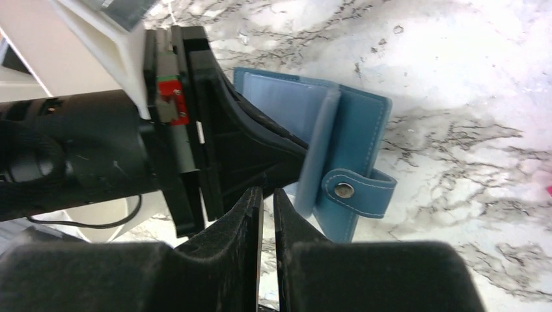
How far are the tips of the gripper jaws from the card holder @ [357, 123]? (in centimeters)

7.2 cm

